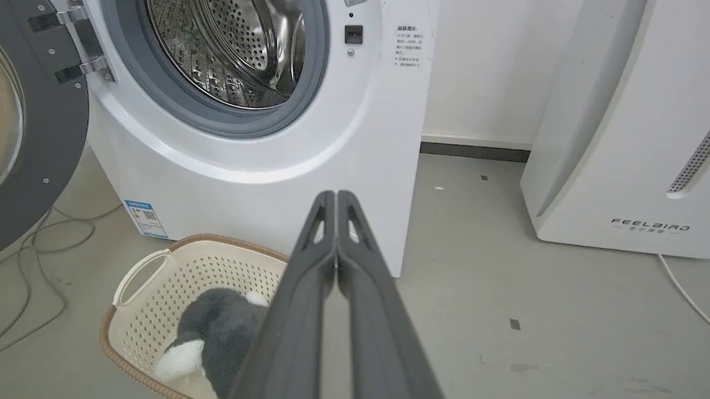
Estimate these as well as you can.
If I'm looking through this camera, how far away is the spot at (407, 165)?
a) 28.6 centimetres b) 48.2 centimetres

b

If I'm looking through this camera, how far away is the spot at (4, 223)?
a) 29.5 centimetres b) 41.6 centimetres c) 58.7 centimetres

b

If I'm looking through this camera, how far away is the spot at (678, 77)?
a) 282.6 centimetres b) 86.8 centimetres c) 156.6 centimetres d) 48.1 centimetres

d

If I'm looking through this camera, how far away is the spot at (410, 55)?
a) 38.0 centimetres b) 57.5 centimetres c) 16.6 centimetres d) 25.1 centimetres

a

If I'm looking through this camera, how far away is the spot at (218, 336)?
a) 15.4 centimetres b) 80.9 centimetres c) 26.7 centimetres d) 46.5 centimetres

d

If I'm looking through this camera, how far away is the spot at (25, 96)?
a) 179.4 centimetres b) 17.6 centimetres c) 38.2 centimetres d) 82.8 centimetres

c

